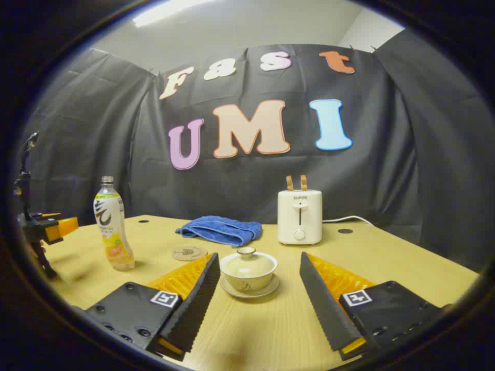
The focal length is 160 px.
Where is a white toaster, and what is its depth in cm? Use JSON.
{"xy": [298, 217], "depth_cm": 46.8}
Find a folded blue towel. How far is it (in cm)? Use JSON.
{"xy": [220, 229], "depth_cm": 52.8}
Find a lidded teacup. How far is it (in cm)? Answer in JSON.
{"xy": [248, 269], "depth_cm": 21.9}
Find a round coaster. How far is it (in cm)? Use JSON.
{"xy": [188, 253], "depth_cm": 38.4}
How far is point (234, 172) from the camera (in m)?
0.852
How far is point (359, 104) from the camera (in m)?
0.675
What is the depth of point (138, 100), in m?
0.857
